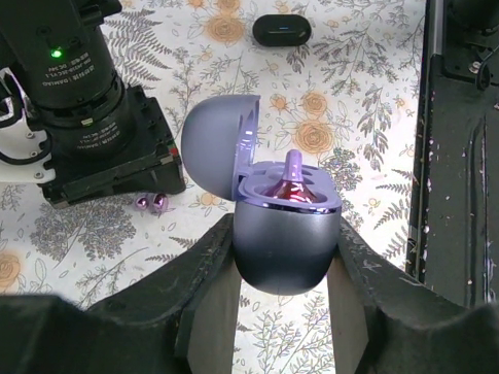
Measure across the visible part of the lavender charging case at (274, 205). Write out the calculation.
Real span ~ 5.4 cm
Edge pixels: (218, 96), (316, 285)
Apparent span = sqrt((316 - 218)**2 + (285 - 96)**2) = 213 px
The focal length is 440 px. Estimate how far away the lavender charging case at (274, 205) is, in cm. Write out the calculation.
Distance = focal length * real span / apparent span = 440 * 5.4 / 213 = 11.2 cm
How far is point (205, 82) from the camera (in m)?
0.480
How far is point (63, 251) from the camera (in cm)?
38.8
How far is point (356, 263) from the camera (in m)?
0.098
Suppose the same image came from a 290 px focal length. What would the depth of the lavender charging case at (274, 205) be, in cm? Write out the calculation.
Distance = focal length * real span / apparent span = 290 * 5.4 / 213 = 7.4 cm
